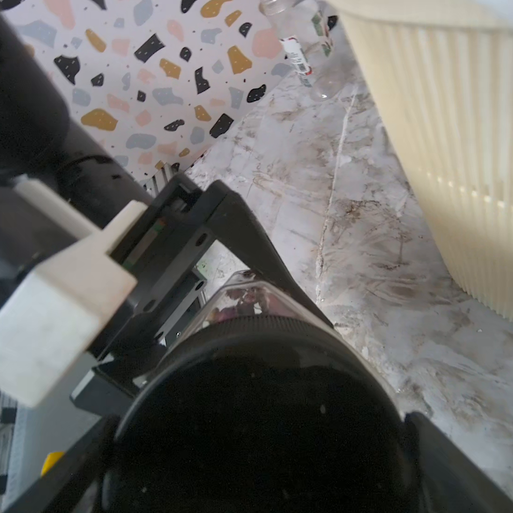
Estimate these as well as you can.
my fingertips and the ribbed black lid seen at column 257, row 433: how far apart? 0.8 in
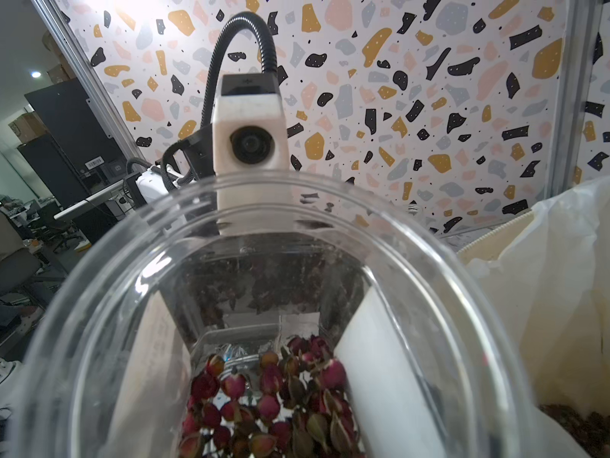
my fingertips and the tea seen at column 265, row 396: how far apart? 0.3 in
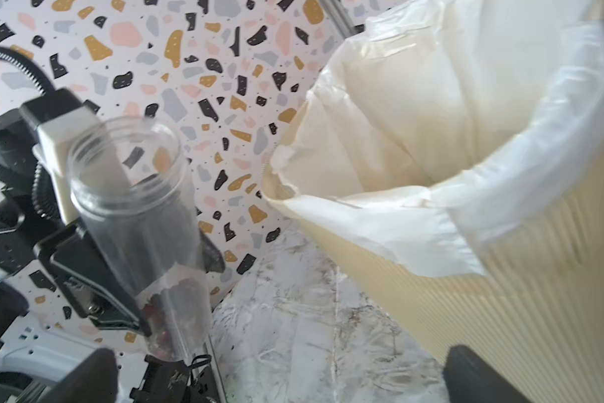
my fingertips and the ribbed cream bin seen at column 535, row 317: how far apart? 8.0 in
